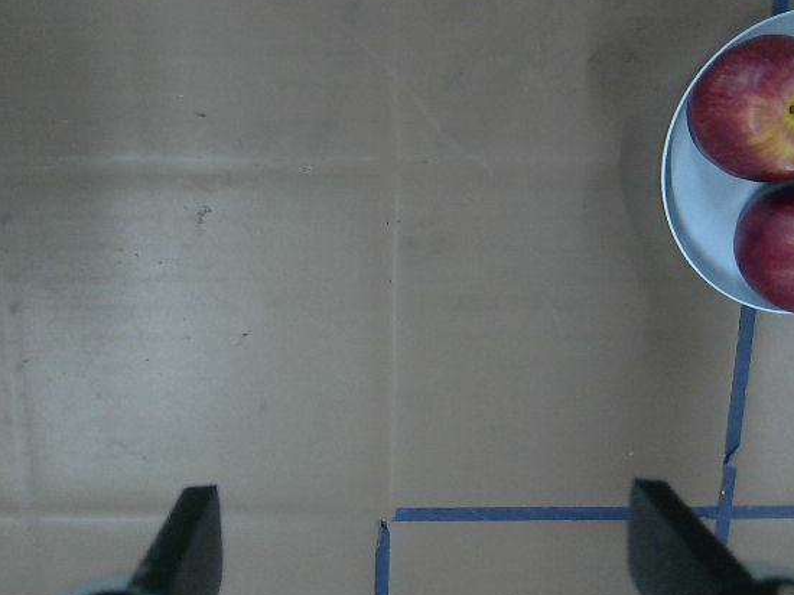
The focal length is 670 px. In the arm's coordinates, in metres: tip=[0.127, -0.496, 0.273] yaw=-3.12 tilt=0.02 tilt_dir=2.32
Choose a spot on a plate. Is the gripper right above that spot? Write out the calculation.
Plate: pixel (706, 200)
Spot straight below the gripper: (387, 298)
Gap right in the image ≈ 0.197 m
Gap up in the image ≈ 0.060 m
Image right, in the arm's axes = (cos(yaw), sin(yaw)) = (cos(-3.12), sin(-3.12)) = (-1.000, -0.022)
Image up, in the arm's axes = (-sin(yaw), cos(yaw)) = (0.022, -1.000)
Move = gap right * image right + gap up * image up = 0.197 * (-1.000, -0.022) + 0.060 * (0.022, -1.000) = (-0.196, -0.064) m
Target = tip + move = (0.127, -0.496) + (-0.196, -0.064) = (-0.069, -0.560) m
Length of the move = sqrt((-0.196)^2 + (-0.064)^2) = 0.206 m
Lined up (within 0.02 m)? 0.206 >= 0.02, so no
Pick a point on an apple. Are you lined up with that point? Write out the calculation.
Apple: pixel (758, 111)
Spot straight below the gripper: (387, 298)
Gap right in the image ≈ 0.190 m
Gap up in the image ≈ 0.107 m
Image right, in the arm's axes = (cos(yaw), sin(yaw)) = (cos(-3.12), sin(-3.12)) = (-1.000, -0.022)
Image up, in the arm's axes = (-sin(yaw), cos(yaw)) = (0.022, -1.000)
Move = gap right * image right + gap up * image up = 0.190 * (-1.000, -0.022) + 0.107 * (0.022, -1.000) = (-0.188, -0.111) m
Target = tip + move = (0.127, -0.496) + (-0.188, -0.111) = (-0.061, -0.607) m
Length of the move = sqrt((-0.188)^2 + (-0.111)^2) = 0.218 m
Lined up (within 0.02 m)? 0.218 >= 0.02, so no
